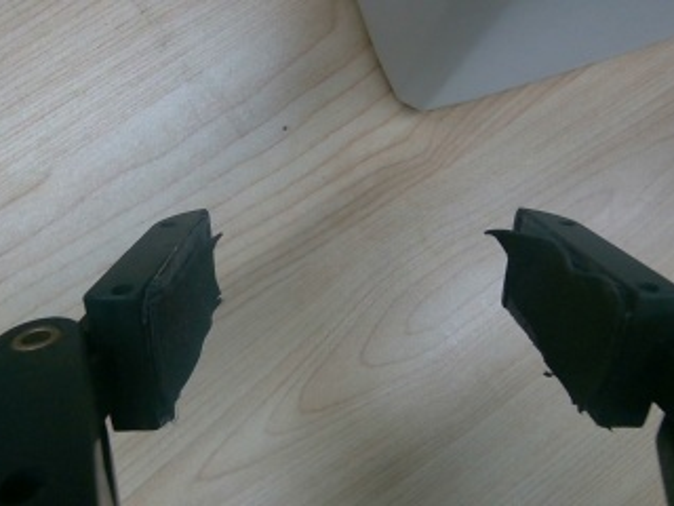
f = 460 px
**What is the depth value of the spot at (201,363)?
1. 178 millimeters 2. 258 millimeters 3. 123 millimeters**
1

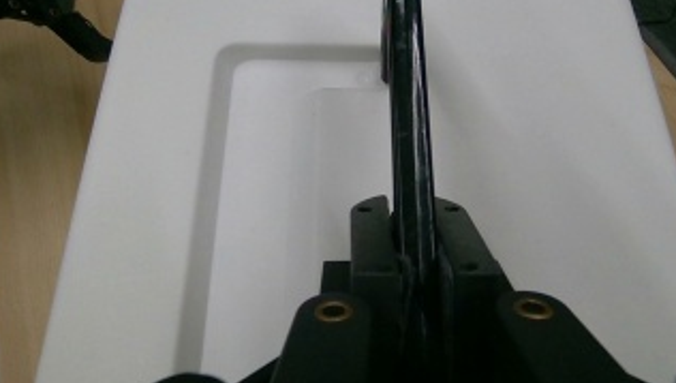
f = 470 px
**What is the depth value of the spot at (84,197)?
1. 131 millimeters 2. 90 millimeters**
1

